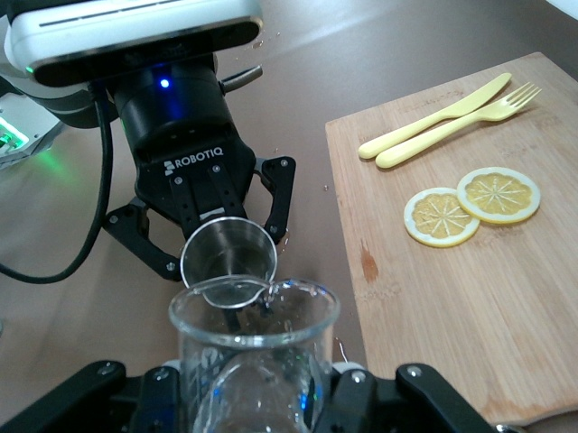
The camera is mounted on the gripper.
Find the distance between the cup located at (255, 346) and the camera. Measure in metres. 0.110 m
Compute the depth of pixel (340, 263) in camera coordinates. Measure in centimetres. 31.4 cm
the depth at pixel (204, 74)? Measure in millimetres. 208 mm
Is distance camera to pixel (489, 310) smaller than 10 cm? no
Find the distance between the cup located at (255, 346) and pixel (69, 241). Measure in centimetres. 50.4 cm
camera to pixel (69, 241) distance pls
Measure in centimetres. 50.5 cm
